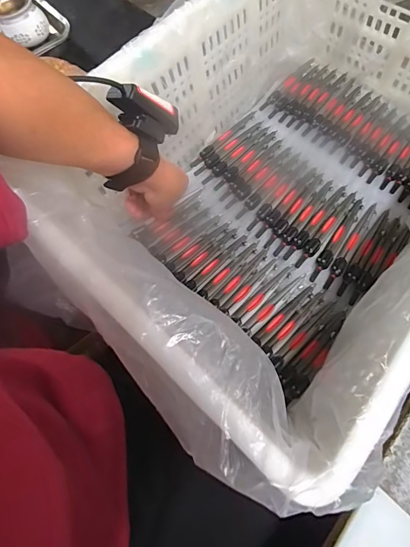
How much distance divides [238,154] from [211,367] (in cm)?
34.6

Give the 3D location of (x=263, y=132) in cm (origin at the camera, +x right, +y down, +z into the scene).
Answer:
(8.8, -21.3, 49.9)

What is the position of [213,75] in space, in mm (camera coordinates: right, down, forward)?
(13, -255, 422)

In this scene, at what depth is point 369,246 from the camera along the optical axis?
436mm

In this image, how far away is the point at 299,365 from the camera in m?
0.412

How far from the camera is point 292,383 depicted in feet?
1.329

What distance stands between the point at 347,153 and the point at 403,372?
352mm

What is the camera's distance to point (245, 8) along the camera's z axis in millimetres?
373

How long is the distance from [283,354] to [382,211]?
219 mm

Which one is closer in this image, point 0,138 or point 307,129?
point 0,138

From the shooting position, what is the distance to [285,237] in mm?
452

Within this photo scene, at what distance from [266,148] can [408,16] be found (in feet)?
0.792

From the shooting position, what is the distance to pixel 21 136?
24.1 cm

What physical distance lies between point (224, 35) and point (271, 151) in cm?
16.6

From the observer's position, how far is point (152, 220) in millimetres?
480

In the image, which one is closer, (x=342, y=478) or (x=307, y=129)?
(x=342, y=478)

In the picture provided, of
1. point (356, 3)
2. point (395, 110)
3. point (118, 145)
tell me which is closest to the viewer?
point (118, 145)

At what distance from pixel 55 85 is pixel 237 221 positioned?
0.275 m

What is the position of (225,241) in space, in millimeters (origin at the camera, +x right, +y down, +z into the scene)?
(30, -48, 460)

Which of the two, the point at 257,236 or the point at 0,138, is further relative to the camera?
the point at 257,236

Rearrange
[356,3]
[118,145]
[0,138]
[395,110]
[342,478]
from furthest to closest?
[395,110]
[356,3]
[118,145]
[0,138]
[342,478]

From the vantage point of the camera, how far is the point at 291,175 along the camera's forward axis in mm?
470

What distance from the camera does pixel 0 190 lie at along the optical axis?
20.7cm
